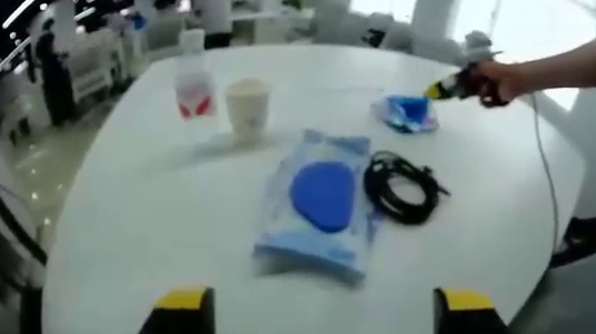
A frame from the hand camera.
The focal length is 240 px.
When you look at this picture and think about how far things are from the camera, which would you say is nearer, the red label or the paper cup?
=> red label
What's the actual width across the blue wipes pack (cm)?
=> 13.3
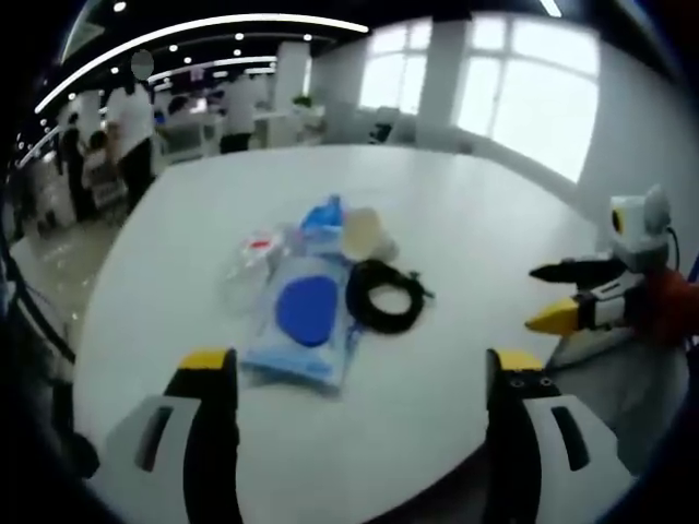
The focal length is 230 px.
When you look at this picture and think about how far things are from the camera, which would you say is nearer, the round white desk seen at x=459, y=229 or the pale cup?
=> pale cup
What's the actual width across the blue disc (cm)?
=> 7.1
